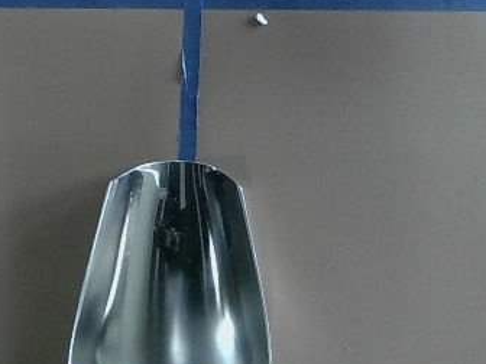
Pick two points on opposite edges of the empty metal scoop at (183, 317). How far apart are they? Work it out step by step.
True size ≈ 9.4 cm
Edge pixels: (75, 317), (266, 317)
Size in the image = 266 - 75 = 191 px
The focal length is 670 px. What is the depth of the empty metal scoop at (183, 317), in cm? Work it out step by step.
Depth = focal length · true size / size in the image = 670 · 9.4 / 191 = 33.0 cm
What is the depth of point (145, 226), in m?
0.34
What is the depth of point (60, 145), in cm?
37.3
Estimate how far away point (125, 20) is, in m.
0.37
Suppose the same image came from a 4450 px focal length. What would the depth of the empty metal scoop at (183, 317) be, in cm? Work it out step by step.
Depth = focal length · true size / size in the image = 4450 · 9.4 / 191 = 219.0 cm
